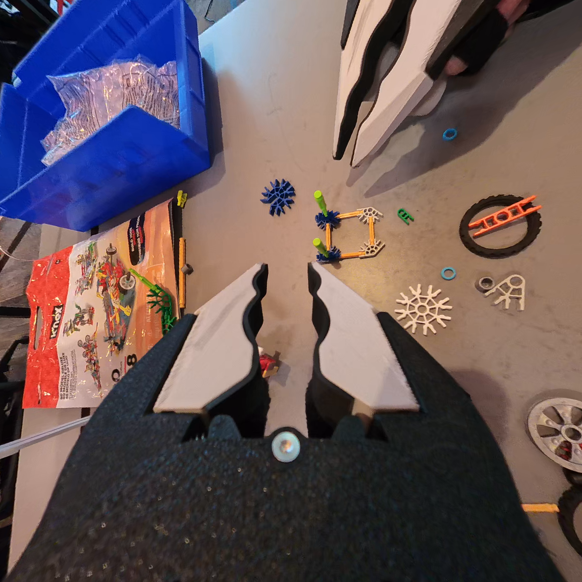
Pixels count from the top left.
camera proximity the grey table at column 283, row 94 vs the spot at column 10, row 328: The grey table at column 283, row 94
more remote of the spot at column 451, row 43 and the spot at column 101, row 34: The spot at column 101, row 34
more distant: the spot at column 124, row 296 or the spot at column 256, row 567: The spot at column 124, row 296
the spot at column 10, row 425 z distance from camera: 93.6 cm
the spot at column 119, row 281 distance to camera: 32.8 cm
